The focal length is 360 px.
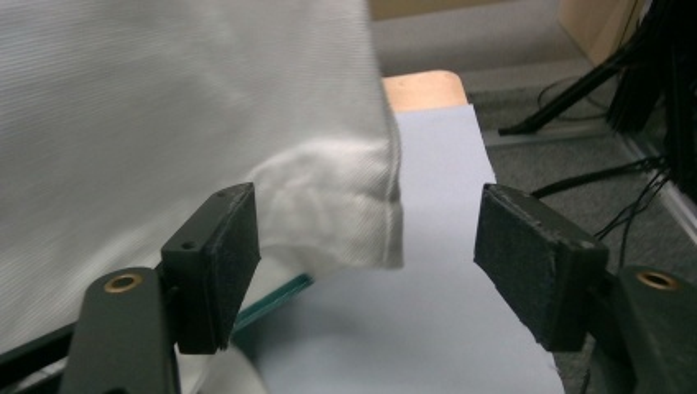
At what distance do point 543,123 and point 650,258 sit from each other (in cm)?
52.9

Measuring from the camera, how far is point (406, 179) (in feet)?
0.812

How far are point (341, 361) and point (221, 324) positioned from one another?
117 mm

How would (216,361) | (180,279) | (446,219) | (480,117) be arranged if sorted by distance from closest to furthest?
(180,279), (216,361), (446,219), (480,117)

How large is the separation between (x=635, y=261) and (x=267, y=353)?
3.465ft

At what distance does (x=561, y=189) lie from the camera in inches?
42.25

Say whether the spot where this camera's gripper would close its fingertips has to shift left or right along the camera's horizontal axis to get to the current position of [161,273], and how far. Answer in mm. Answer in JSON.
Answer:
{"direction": "left", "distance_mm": 45}

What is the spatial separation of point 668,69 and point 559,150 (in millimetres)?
334

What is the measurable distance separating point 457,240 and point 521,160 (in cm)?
112.7

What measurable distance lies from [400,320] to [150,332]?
5.67 inches

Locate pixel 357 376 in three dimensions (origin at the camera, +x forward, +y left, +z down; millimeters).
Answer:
(165, -5, 83)

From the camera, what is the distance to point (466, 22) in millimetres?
1976

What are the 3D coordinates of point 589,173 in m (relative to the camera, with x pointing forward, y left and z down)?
(1.089, -0.741, -0.072)

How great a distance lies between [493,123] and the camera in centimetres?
135.0

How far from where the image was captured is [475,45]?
1.783m

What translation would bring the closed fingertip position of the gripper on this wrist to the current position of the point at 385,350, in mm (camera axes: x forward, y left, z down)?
(58, -9, 67)

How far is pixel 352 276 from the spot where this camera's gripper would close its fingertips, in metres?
0.099

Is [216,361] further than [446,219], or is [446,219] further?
[446,219]

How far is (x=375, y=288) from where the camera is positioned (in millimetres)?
194

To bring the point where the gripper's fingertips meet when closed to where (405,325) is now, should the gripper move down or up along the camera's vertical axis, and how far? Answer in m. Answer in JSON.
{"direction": "down", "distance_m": 0.058}

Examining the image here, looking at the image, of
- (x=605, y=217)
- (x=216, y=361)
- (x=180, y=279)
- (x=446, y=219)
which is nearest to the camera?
(x=180, y=279)

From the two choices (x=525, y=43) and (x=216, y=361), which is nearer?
(x=216, y=361)

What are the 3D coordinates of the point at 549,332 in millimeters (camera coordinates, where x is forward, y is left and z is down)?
(73, -41, 28)

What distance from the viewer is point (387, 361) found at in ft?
0.547

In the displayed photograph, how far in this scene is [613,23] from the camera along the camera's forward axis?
4.362 feet

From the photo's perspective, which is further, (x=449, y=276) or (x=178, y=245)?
(x=449, y=276)

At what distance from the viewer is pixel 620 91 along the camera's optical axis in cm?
112.4
